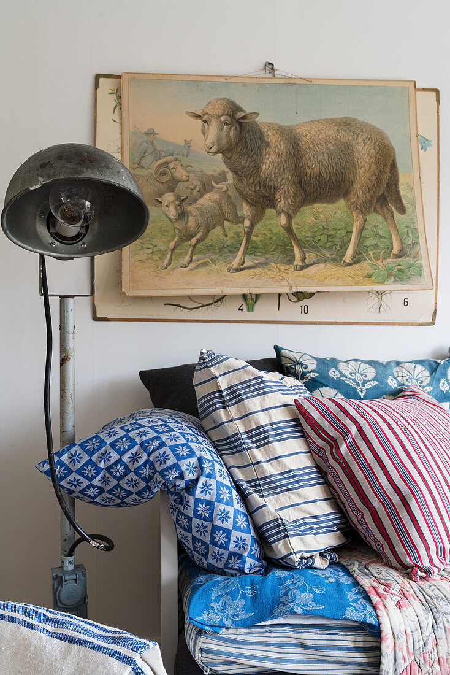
Along the camera's viewing axis, the blue and white patterned cushion at <168, 469> is 3.7 feet out.
From the grey electrical box at <70, 591> to the blue and white striped cushion at <270, 459> it is 1.3 feet.
Of the two, point <309, 472> and the dark grey cushion at <182, 385>, the farther is the dark grey cushion at <182, 385>.
The depth of the blue and white striped cushion at <270, 459> is 4.1 feet.
